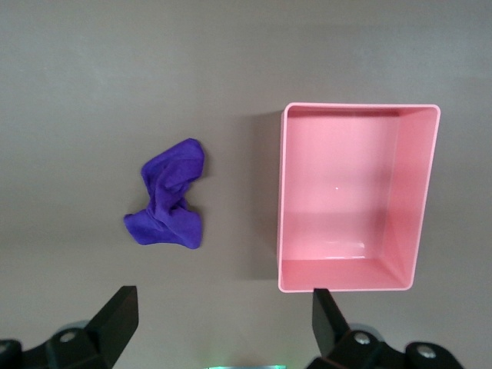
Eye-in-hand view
> Forward distance along the gripper's axis, fingertips to the cloth @ [166, 222]? (in cm) A rough figure will do.
36
> Am I to the right of the cloth @ [166, 222], meaning I should slide left? Write 1 for yes and 0 for no.
1
